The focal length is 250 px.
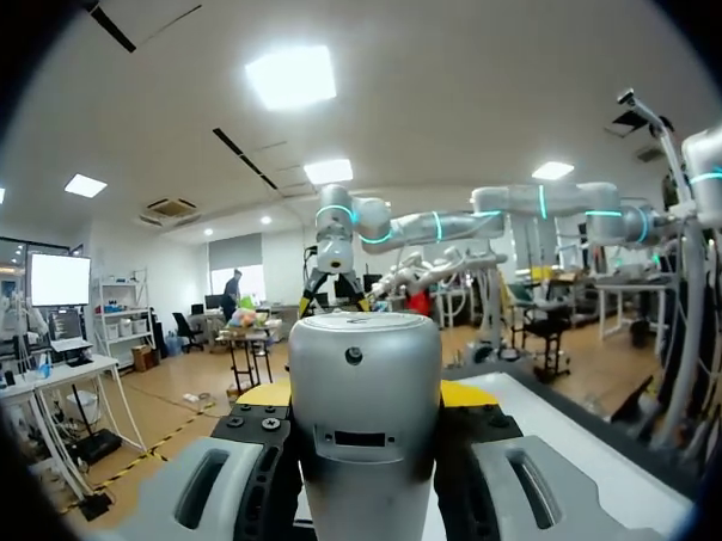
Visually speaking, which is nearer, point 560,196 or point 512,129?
point 560,196

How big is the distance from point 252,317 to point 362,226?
1845mm

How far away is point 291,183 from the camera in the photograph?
3.459 meters

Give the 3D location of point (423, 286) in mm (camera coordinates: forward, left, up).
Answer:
(1745, -441, -110)

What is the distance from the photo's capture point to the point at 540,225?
402.2 centimetres

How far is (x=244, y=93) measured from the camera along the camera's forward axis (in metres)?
1.469

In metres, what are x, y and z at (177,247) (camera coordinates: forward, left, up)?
(4.407, 3.966, 0.501)

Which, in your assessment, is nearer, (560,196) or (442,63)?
(560,196)

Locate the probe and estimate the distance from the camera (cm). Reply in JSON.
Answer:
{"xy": [367, 420], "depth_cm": 6.6}

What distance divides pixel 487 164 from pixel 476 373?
3471 mm

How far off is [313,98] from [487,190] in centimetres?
169.0

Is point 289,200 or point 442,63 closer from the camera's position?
point 442,63

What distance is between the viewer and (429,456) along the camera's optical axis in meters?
0.069

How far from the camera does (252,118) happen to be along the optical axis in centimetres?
182.7

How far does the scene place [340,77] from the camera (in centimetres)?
152.1

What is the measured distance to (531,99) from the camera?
1.594 m

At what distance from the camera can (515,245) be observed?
4.480 metres

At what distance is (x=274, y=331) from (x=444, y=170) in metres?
3.166
